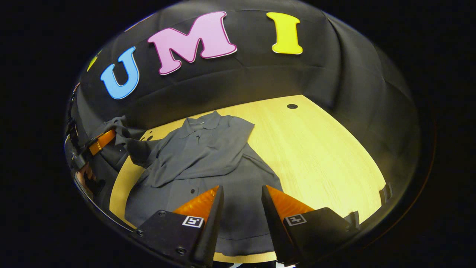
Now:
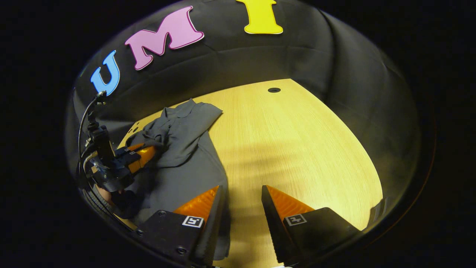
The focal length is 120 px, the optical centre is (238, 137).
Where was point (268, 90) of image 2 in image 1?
[287, 106]
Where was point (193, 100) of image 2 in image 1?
[217, 112]
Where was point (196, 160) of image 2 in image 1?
[245, 167]
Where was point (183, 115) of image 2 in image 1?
[211, 127]
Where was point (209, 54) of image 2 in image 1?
[238, 69]
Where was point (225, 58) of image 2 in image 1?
[251, 75]
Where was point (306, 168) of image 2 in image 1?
[332, 165]
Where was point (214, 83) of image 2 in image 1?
[237, 97]
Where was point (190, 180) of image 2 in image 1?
[245, 185]
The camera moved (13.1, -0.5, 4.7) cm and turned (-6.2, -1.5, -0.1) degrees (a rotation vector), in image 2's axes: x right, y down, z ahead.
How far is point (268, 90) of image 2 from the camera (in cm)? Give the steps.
Match in image 1: (287, 106)
Lens distortion: too large to triangulate
Depth by eye ≈ 46.6 cm
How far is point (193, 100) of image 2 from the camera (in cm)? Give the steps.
Match in image 1: (217, 112)
Lens distortion: too large to triangulate
Depth by eye ≈ 55.8 cm
